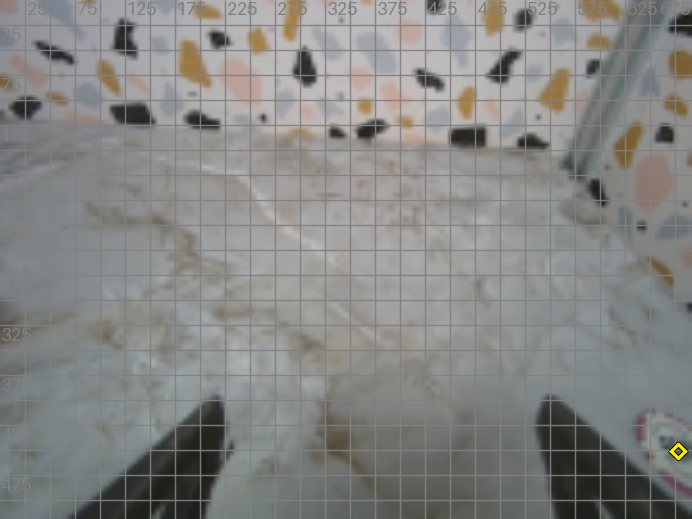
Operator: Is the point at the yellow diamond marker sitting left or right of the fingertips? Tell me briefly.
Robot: Right, that's it.
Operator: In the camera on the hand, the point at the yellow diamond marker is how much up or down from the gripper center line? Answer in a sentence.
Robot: I'd say 9.9 cm down.
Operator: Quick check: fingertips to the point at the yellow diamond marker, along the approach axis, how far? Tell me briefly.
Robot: About 4.6 cm, forward only.
